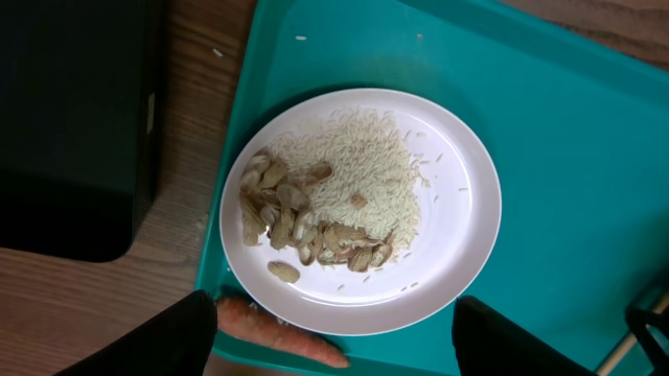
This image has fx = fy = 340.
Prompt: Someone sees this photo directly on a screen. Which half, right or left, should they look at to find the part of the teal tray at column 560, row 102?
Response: Right

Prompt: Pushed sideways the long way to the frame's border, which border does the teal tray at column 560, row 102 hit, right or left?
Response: Left

